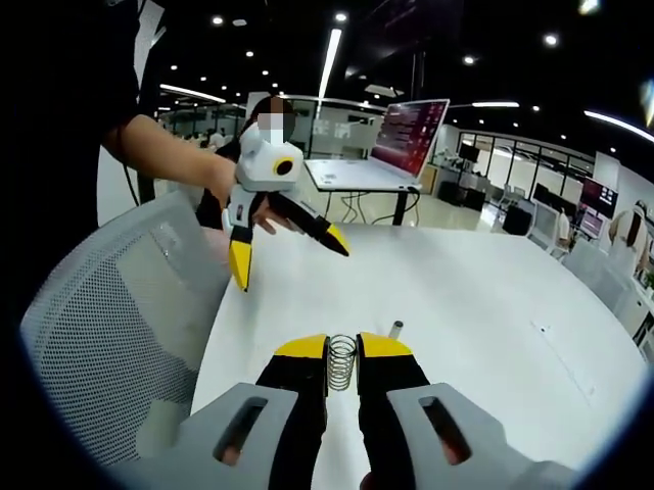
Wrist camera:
measured distance the spring at <342, 359> to the spot at <197, 127> ... 6531 millimeters
the spot at <197, 127> minus the pin at <395, 329> depth ... 4190 millimeters
camera depth of the spring at <342, 359> ... 110 millimeters
the pin at <395, 329> → the spot at <255, 327> length ... 181 millimeters
the spot at <418, 340> range from camera ... 271 millimeters
